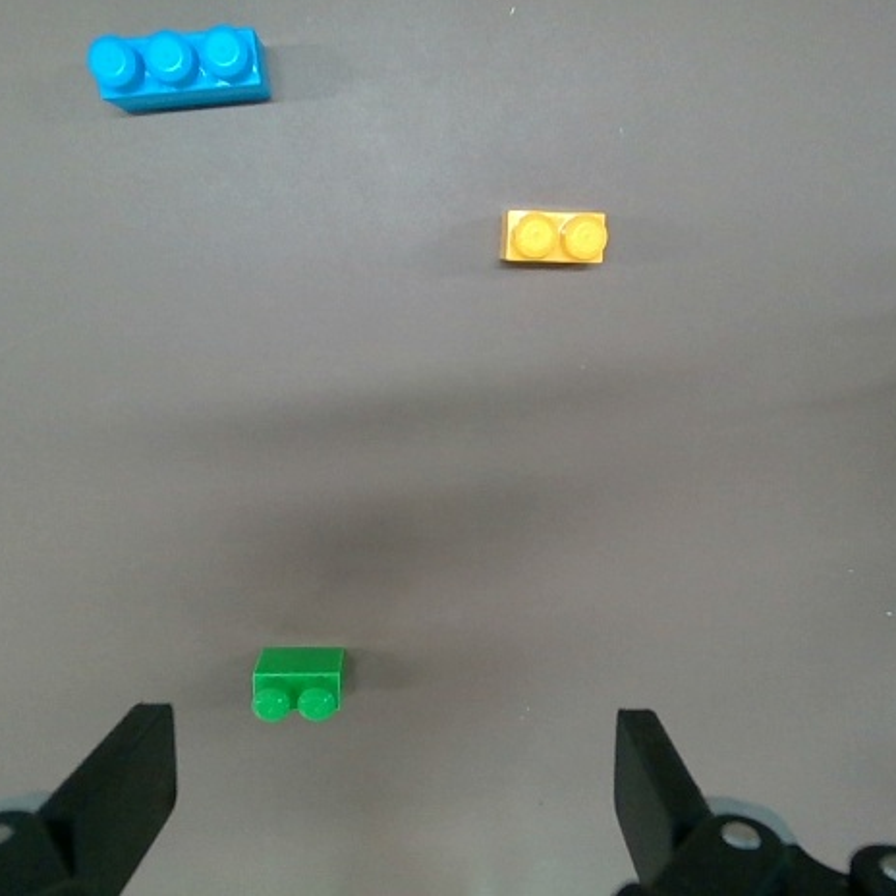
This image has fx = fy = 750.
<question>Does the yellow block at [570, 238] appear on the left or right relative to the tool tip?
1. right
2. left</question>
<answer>1</answer>
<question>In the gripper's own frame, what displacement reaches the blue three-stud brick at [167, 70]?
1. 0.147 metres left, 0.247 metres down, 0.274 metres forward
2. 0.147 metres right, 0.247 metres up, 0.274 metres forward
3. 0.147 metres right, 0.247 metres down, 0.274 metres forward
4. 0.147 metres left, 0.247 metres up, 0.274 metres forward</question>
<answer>4</answer>
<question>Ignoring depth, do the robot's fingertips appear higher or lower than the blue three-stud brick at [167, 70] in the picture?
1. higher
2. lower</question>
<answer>2</answer>
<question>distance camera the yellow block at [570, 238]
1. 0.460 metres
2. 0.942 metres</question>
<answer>1</answer>
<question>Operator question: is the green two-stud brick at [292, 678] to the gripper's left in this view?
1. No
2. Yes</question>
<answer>2</answer>
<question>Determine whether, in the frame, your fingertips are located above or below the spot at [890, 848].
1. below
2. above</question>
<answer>2</answer>
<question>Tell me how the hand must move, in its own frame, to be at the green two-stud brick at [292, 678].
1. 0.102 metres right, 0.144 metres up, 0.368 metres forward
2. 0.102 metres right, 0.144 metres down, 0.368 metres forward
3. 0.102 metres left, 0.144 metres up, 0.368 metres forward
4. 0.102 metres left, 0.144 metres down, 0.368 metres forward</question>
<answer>4</answer>
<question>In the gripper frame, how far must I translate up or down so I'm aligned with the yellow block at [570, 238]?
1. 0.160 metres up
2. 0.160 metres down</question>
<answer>1</answer>
